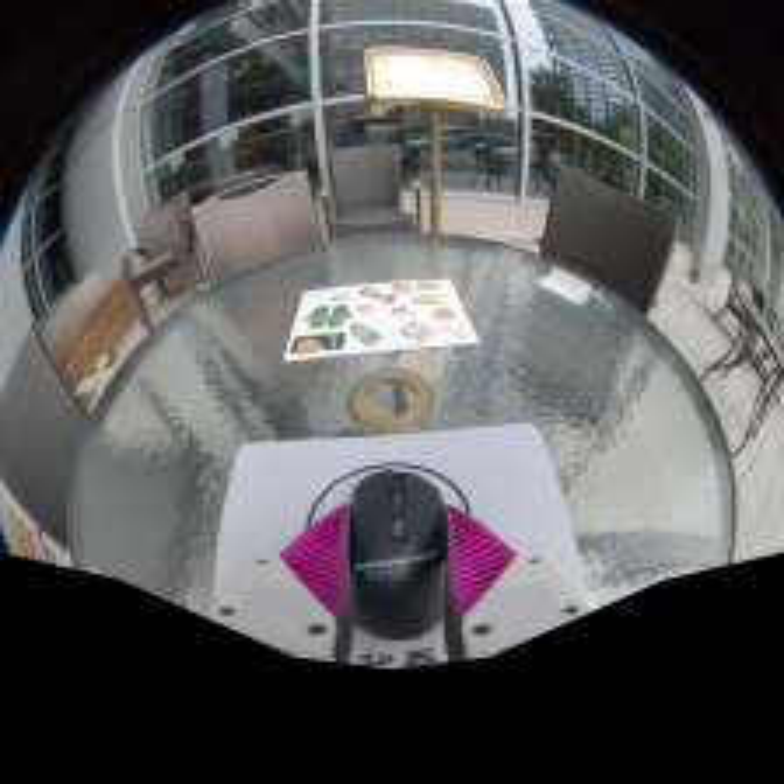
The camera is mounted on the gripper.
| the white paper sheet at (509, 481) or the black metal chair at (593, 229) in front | the white paper sheet |
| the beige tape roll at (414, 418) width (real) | 76 mm |
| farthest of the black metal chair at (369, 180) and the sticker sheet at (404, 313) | the black metal chair |
